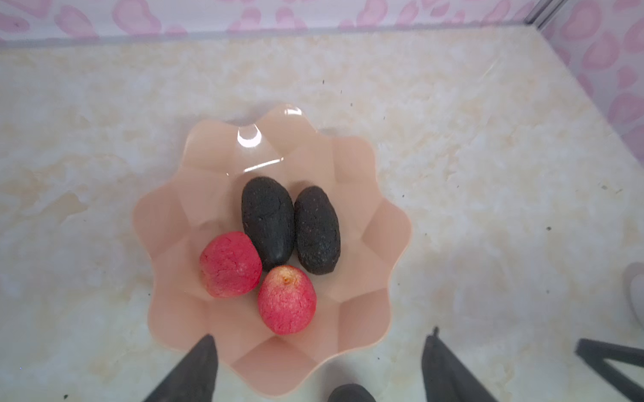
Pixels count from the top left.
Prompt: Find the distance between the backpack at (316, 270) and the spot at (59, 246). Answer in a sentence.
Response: I'd need a view that shows the backpack, and this one doesn't.

